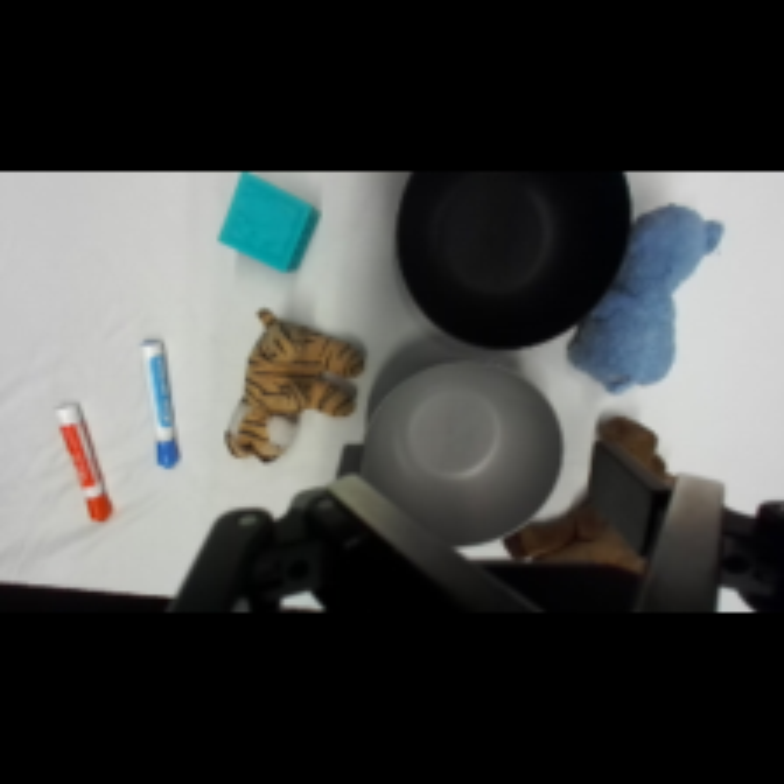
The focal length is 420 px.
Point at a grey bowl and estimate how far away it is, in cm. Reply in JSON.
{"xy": [460, 446], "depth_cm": 42.3}
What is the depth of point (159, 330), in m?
0.39
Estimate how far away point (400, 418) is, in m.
0.41
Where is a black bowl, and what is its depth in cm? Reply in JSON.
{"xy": [512, 250], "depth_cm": 37.8}
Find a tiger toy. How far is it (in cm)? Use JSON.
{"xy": [288, 386], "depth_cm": 34.1}
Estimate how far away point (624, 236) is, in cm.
32.5
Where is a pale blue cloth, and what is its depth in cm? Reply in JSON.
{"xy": [652, 299], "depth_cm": 34.7}
